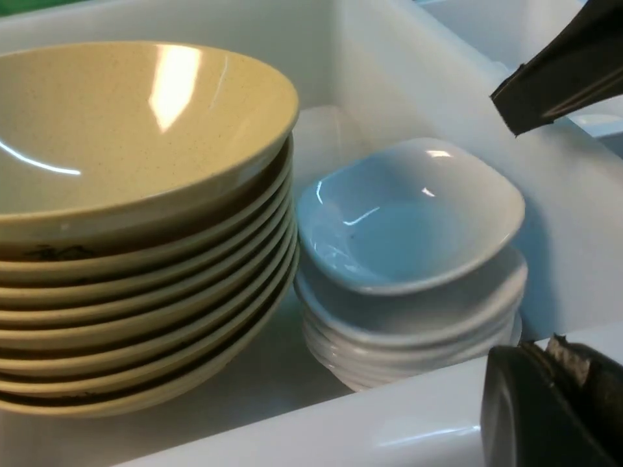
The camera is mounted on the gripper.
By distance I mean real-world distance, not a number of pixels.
Going straight from the spot at (102, 239) to the spot at (8, 161) covers 182 mm.
Going straight from the spot at (87, 31) to the spot at (568, 34) covers 454 mm.
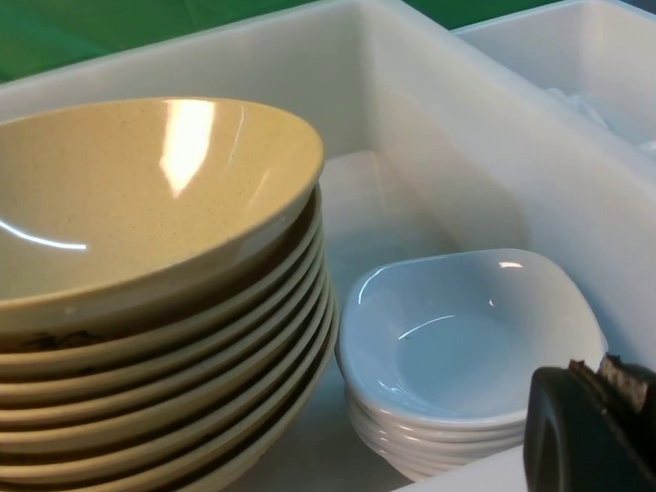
Going straight from the spot at (251, 418) to the spot at (469, 268) covers 166 mm.
Going straight from the spot at (596, 222) to the spot at (426, 234) covers 200 mm.
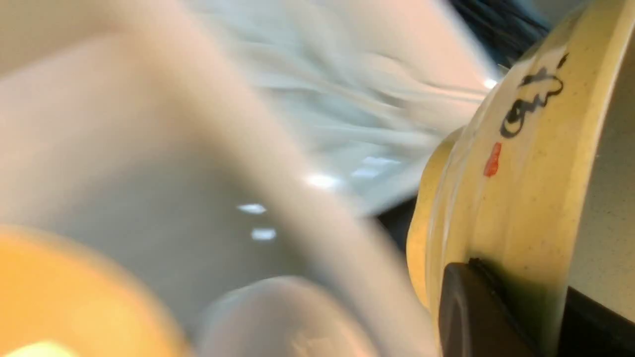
Going straight from the spot at (83, 27) to the spot at (190, 297) covers 274 mm.
Going straight from the spot at (263, 267) to the spot at (368, 323) covers 107 mm.
